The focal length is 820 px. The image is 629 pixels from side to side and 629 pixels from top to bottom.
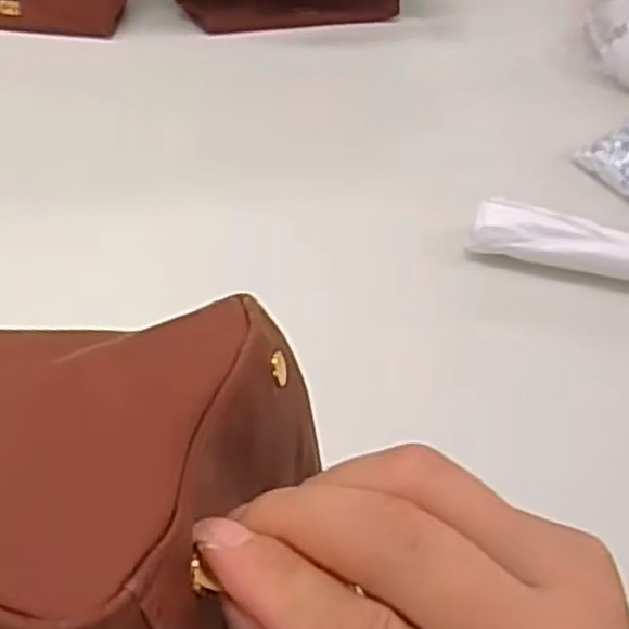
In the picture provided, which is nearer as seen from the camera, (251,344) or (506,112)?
(251,344)

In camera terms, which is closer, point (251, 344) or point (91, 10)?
point (251, 344)

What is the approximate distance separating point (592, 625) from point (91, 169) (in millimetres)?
769

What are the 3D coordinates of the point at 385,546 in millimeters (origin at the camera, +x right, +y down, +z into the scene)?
(14, 45, 162)

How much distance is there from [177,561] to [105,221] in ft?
2.28

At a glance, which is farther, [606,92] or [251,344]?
[606,92]

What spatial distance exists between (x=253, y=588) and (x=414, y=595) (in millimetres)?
33

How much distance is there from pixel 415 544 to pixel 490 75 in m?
0.79

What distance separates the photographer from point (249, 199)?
0.84 m

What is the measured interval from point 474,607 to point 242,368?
0.273 ft

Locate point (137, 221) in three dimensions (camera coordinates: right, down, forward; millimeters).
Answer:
(-183, -95, 824)

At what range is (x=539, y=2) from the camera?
971 millimetres

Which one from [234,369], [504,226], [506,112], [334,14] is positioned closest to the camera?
[234,369]

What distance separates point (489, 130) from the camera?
0.84 m

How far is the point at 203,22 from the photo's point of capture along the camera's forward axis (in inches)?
36.72

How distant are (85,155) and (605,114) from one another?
567 millimetres

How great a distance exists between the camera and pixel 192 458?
0.602 ft

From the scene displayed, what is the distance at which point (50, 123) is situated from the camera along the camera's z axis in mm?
862

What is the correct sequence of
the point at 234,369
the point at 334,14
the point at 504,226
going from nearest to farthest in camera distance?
1. the point at 234,369
2. the point at 504,226
3. the point at 334,14

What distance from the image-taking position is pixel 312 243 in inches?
32.81

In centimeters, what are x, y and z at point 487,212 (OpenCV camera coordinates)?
(15.7, -9.4, 75.5)

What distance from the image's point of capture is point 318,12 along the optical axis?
96.3cm

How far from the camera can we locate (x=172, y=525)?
6.65 inches
